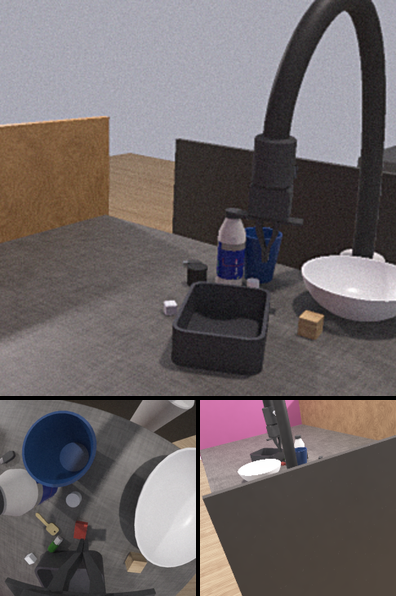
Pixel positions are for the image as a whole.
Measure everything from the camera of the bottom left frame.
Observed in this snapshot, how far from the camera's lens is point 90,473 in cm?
20.1

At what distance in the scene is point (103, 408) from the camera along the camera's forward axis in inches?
26.41

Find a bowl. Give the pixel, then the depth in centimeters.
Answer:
[180, 508], 20.7 centimeters

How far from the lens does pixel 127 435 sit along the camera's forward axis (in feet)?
0.610

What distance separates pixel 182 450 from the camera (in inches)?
5.14

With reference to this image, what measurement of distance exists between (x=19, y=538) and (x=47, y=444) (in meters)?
0.213

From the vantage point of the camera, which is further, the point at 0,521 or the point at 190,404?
the point at 0,521

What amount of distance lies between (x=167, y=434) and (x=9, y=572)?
102.5cm

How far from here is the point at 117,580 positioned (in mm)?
251

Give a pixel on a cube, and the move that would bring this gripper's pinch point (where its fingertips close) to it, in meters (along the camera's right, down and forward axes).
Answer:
[135, 562], offset (0.085, 0.065, 0.060)

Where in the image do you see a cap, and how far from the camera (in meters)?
(73, 499), 0.189 meters

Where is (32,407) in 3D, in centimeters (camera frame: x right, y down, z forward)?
(-12.5, -17.5, 17.3)

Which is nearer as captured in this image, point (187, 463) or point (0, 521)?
point (187, 463)

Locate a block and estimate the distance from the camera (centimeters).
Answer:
[80, 530], 21.0 centimeters

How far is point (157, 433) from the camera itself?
2.341 ft

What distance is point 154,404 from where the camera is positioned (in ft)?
0.625

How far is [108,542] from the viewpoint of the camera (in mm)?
227

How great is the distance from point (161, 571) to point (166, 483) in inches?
8.50

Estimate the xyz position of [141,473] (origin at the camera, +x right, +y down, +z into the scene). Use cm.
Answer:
(7.3, -4.0, 19.9)

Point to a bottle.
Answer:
(10, 495)

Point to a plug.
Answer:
(54, 544)
